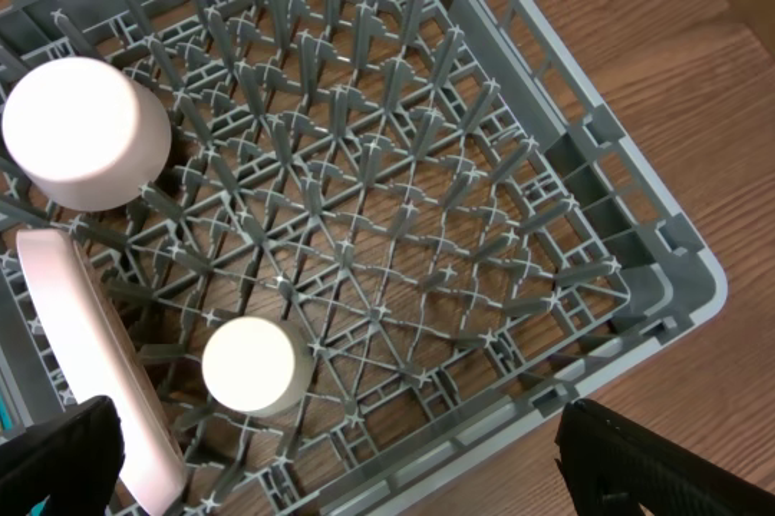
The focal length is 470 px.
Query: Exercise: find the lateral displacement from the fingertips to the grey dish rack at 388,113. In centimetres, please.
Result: Maybe 4 centimetres to the right.
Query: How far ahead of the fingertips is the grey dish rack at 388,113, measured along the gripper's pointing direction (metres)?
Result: The grey dish rack at 388,113: 0.37 metres.
